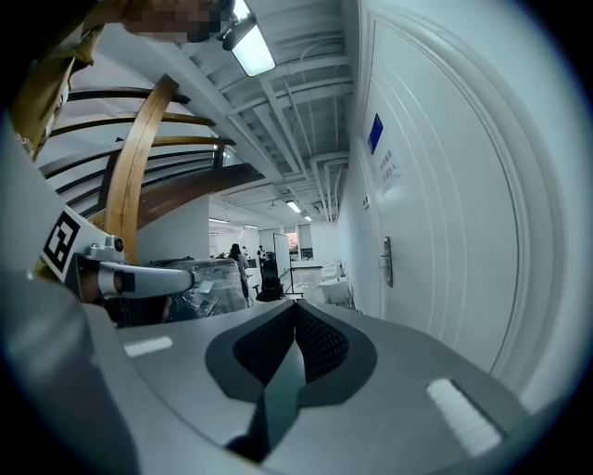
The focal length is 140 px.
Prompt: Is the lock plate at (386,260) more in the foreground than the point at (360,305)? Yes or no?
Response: yes

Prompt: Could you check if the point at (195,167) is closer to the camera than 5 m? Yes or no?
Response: yes

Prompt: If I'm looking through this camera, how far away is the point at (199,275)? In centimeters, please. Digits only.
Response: 99.2

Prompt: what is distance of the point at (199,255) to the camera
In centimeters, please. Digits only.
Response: 233.5

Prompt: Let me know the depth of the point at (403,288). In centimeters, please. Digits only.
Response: 64.3

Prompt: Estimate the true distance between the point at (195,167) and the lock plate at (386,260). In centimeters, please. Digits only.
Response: 333.9

